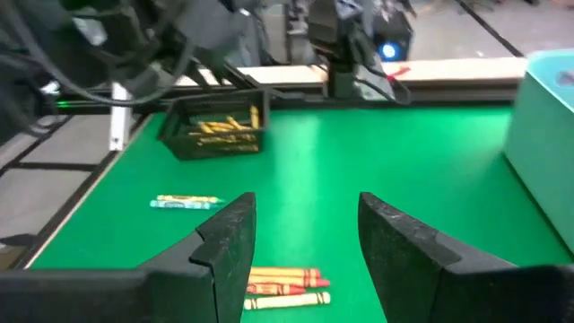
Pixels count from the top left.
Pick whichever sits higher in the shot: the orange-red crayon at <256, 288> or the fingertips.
The fingertips
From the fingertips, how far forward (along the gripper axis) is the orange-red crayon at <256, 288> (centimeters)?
Approx. 11.9 cm
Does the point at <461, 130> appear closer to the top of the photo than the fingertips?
Yes
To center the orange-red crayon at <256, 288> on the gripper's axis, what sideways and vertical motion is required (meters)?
Left 0.038 m; down 0.155 m
